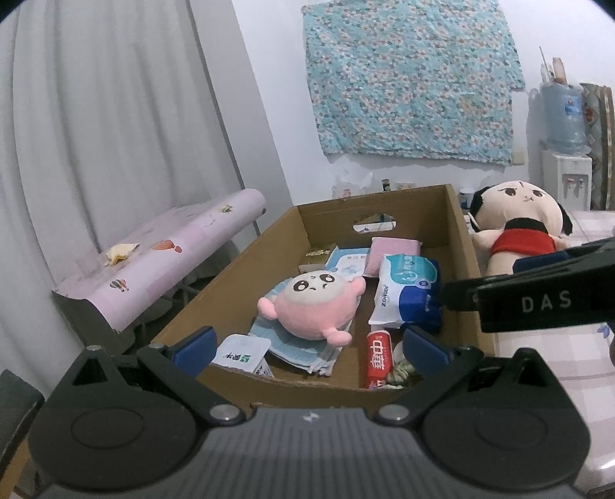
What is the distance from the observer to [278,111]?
1365 mm

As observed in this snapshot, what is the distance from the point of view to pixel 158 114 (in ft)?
3.716

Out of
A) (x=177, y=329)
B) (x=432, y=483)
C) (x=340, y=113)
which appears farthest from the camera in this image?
(x=340, y=113)

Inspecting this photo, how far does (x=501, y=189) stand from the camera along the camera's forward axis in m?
0.319

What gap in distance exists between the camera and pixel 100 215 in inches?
39.83

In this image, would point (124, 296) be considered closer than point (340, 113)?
Yes

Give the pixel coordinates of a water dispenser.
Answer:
(564,154)

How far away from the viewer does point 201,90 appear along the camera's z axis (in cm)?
126.3

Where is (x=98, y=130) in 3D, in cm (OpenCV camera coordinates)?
(-95.0, -59.0, 91.1)

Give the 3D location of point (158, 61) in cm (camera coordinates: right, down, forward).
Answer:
(-77.7, -102.5, 102.9)

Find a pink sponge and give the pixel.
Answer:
(391, 249)

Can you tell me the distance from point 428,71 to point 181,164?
1.482 meters

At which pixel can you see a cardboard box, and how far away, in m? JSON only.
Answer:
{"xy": [254, 246], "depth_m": 0.394}

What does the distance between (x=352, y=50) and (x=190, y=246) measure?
1.527 meters

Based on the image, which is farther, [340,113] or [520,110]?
[340,113]

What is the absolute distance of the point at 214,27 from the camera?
1088 millimetres

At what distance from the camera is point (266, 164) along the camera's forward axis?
143.1 centimetres

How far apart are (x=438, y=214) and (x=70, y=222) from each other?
129.8cm

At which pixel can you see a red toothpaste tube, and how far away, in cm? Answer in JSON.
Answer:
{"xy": [378, 359], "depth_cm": 26.4}

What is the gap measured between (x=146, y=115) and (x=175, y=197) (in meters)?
0.475

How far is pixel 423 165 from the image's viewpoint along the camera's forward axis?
5.316 feet

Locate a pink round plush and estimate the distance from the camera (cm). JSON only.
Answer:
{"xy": [311, 303], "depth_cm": 30.4}

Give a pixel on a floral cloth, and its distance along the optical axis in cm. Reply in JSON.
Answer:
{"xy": [411, 77], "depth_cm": 133.8}
